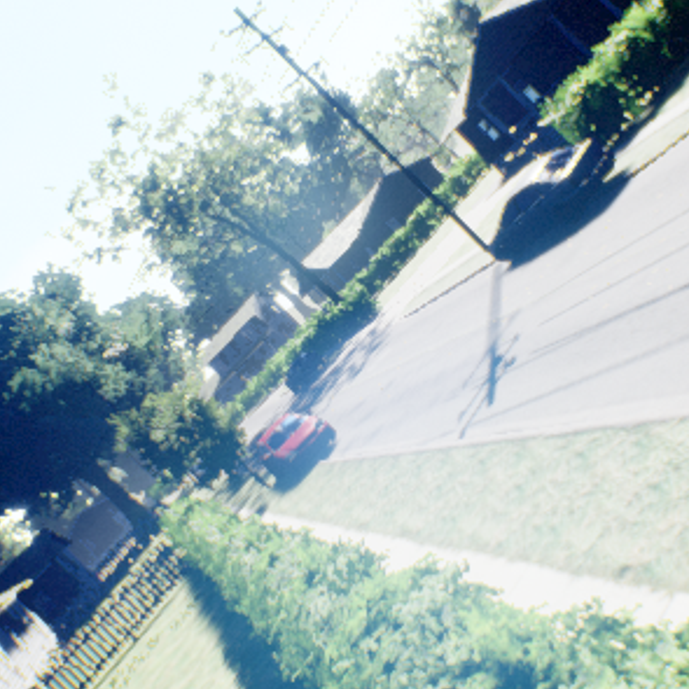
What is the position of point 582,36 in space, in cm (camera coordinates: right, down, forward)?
(1208, -1569, 3718)

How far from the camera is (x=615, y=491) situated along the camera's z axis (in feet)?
25.1

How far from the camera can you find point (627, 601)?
20.5 feet

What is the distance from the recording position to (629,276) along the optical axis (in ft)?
41.4

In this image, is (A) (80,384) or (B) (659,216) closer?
(B) (659,216)

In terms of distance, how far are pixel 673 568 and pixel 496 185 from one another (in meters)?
43.9

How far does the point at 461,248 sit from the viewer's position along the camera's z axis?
36.6 m

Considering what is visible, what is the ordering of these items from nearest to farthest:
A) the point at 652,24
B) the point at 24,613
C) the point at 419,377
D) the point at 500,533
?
the point at 500,533 < the point at 419,377 < the point at 652,24 < the point at 24,613

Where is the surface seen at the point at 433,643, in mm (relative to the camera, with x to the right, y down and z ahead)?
(556, 1854, 4777)

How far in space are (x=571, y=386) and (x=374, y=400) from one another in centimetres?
1301

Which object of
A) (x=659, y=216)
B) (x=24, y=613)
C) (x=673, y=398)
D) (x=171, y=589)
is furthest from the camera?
(x=24, y=613)

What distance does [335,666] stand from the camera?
5.44 metres

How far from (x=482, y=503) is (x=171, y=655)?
42.4ft

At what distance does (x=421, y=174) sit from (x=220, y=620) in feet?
195

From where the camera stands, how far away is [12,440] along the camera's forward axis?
204 ft

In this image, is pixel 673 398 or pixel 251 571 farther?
pixel 251 571

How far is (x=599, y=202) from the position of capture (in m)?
19.1

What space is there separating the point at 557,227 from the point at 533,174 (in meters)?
1.95

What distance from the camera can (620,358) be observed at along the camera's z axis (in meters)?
10.4

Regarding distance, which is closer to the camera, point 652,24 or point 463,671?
point 463,671

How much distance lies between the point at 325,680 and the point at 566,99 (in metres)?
21.3

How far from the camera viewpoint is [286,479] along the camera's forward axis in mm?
25625

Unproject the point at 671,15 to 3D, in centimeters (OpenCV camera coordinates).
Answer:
(1097, -1109, 2460)
